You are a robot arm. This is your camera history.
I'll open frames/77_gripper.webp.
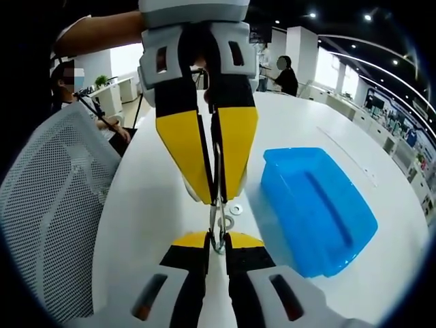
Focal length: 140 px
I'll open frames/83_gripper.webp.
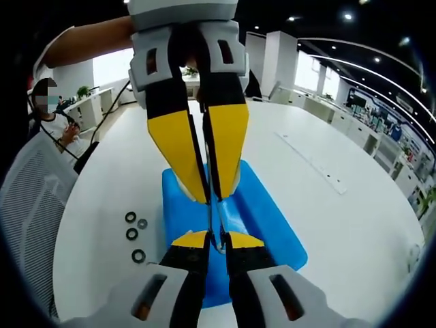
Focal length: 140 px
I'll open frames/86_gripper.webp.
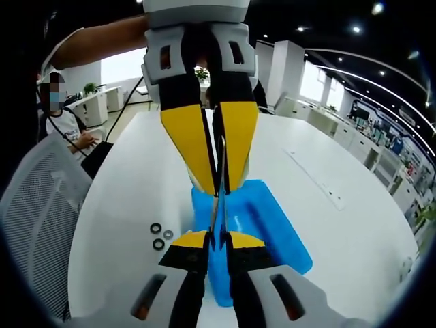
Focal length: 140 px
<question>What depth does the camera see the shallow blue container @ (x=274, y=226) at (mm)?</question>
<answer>194</answer>
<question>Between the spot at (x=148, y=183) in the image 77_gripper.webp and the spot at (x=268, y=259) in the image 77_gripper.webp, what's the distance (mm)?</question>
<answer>191</answer>
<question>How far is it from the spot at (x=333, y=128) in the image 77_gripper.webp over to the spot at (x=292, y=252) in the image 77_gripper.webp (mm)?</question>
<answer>540</answer>
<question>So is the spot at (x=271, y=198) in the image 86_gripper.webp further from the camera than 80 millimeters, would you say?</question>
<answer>yes</answer>
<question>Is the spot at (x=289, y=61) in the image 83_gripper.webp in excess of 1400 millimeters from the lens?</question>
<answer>yes</answer>
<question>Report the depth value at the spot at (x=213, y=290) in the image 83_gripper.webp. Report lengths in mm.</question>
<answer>112</answer>
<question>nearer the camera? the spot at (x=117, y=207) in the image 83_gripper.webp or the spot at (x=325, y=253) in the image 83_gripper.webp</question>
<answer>spot at (x=325, y=253) in the image 83_gripper.webp</answer>
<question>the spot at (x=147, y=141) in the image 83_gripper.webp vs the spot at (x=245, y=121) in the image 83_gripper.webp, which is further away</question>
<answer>spot at (x=147, y=141) in the image 83_gripper.webp</answer>
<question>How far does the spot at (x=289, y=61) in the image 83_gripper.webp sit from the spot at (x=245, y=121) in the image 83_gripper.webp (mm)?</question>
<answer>4911</answer>
